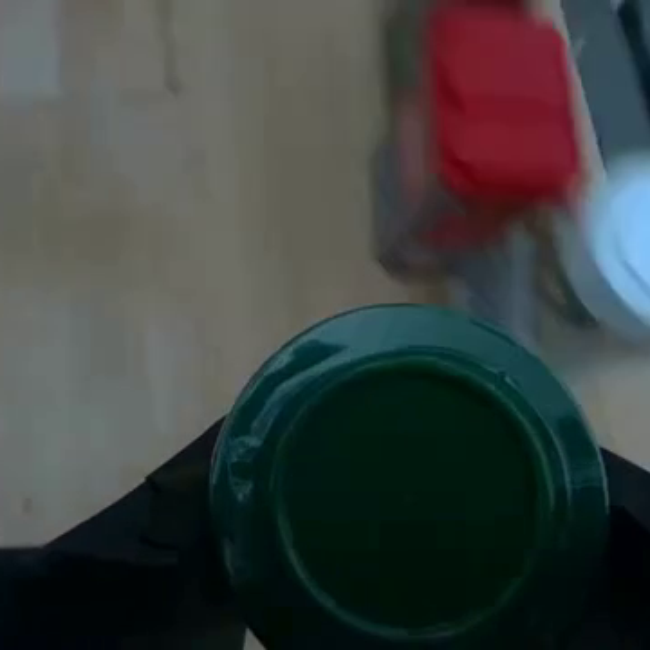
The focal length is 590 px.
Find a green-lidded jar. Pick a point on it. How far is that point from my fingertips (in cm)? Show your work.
Where the fingertips would meet: pixel (383, 428), depth: about 10.9 cm
Green-lidded jar: pixel (407, 484), depth: about 6.4 cm
Forward = object depth - fingertip depth = 6.4 - 10.9 = -4.5 cm
Right of the fingertips: about -0.2 cm
Down from the fingertips: about -0.1 cm
Total distance = sqrt(forward^2 + right^2 + down^2) = sqrt((-4.5)^2 + (-0.2)^2 + (-0.1)^2) = 4.5 cm
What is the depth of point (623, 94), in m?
1.468
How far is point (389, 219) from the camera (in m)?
0.237
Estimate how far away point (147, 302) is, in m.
0.373
